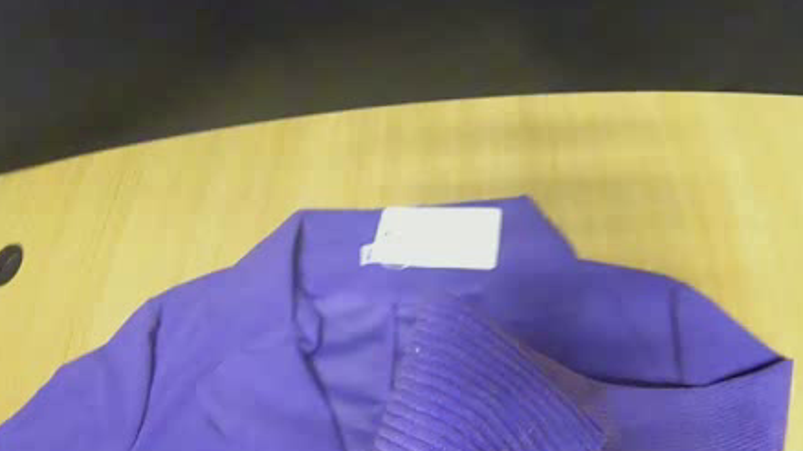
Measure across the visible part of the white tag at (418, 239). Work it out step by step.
Physical size ≈ 8.9 cm
Opposite edges: (374, 239), (499, 239)
Size in pixels = 499 - 374 = 125 px
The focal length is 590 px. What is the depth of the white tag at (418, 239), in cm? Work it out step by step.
Depth = focal length * physical size / size in pixels = 590 * 8.9 / 125 = 42.0 cm
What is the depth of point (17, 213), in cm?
59.1
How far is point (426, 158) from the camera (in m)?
0.458
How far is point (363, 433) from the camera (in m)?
0.368
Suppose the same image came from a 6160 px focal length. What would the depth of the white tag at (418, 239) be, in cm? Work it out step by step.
Depth = focal length * physical size / size in pixels = 6160 * 8.9 / 125 = 438.6 cm
